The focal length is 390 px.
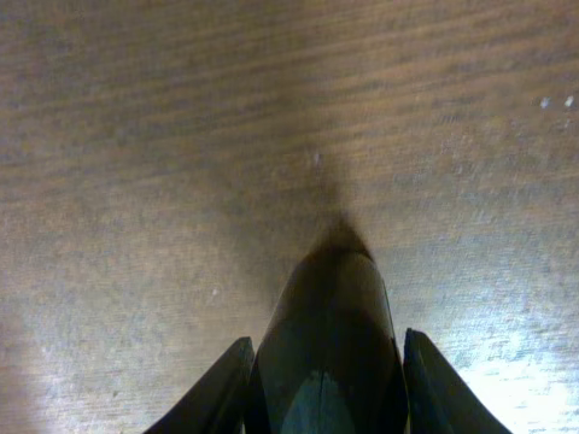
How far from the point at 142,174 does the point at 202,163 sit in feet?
0.073

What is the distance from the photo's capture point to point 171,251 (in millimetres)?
144

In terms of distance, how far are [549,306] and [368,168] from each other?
0.076 meters

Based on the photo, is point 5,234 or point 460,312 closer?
point 460,312

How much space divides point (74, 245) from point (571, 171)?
17.3 centimetres

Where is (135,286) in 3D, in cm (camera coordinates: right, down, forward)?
(-5.7, 2.6, 15.0)

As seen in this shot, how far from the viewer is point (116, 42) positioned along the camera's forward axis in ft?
0.430

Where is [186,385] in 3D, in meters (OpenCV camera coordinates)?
(-0.040, 0.066, 0.157)

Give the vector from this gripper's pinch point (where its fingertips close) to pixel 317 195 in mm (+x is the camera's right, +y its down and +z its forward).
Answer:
(4, -41, 35)

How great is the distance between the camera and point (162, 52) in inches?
5.07

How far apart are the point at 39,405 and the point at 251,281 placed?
11.4 centimetres

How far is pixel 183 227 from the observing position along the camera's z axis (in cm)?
14.1

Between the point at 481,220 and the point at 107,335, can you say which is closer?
the point at 481,220

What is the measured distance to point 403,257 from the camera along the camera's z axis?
129mm

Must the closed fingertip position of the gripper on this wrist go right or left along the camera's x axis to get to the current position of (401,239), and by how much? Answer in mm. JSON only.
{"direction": "right", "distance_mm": 32}

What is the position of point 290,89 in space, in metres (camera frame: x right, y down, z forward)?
(0.000, -0.040, 0.124)

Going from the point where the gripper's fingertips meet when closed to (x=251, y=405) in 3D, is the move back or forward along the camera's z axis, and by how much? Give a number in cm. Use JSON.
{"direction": "back", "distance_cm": 3.1}

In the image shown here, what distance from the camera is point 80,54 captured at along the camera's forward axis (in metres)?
0.134

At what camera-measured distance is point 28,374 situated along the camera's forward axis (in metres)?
0.169

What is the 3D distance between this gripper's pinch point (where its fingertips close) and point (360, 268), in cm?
3.3

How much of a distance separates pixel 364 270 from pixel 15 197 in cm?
13.1

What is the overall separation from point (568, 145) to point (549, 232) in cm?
2.7

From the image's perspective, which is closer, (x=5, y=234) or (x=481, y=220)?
(x=481, y=220)

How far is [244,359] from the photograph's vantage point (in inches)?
3.00

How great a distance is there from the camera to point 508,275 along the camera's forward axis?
0.124m
